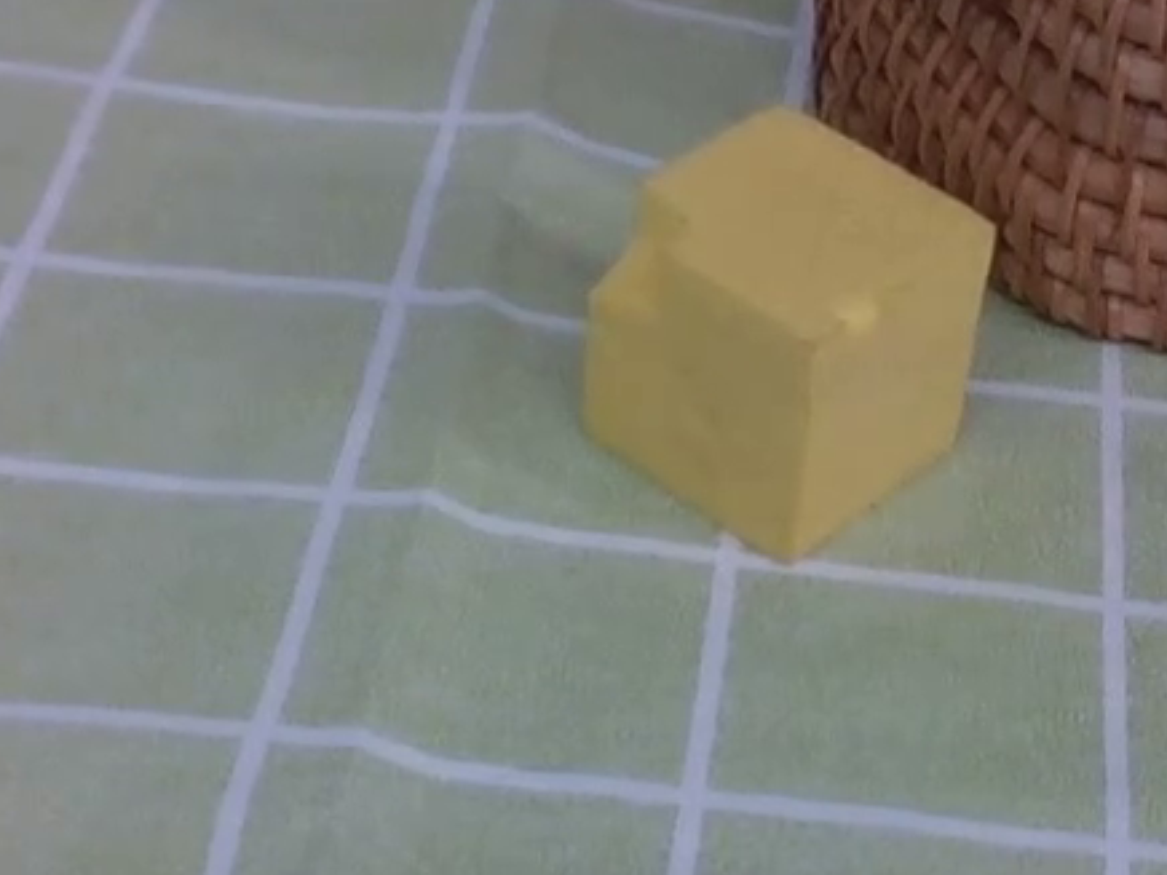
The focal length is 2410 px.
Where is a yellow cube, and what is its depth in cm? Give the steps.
Pixel: (782, 322)
Edges: (688, 503), (887, 160)
Span in pixels = √((887 - 688)² + (503 - 160)²) = 397 px
Actual span ≈ 4.8 cm
Depth = focal length · actual span / span in pixels = 2410 · 4.8 / 397 = 29.1 cm
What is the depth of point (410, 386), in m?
0.310
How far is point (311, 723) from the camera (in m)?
0.270
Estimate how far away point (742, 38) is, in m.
0.373
